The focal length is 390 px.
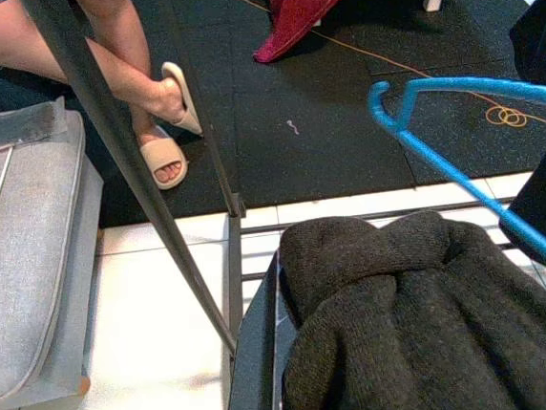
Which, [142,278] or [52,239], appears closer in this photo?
[52,239]

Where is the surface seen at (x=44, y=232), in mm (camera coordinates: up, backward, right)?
(-41, -587, -342)

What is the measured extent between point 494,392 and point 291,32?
1313mm

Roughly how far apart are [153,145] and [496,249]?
1016 mm

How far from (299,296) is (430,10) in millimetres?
1602

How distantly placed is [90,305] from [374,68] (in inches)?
41.59

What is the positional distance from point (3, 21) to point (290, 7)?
801mm

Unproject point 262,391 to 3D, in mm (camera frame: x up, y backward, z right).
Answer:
(-34, -70, -2)

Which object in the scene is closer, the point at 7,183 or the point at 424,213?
the point at 424,213

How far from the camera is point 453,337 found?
0.218ft

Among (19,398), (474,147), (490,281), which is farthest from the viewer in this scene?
(474,147)

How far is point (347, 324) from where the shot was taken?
2.63 inches

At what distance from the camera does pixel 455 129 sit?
3.472ft

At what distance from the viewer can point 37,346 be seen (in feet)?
1.676

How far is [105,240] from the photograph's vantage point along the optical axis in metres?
0.961

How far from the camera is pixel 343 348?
6.5cm

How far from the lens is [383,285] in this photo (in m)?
0.074

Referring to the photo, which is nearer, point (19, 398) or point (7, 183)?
point (19, 398)

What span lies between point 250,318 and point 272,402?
0.070ft

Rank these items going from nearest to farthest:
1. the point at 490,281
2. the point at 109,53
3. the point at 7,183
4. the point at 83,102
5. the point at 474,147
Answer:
the point at 490,281
the point at 83,102
the point at 7,183
the point at 109,53
the point at 474,147

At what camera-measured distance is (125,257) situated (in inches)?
36.58

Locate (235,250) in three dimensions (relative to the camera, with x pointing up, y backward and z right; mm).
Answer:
(-92, -781, -75)

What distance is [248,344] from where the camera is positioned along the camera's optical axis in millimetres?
80
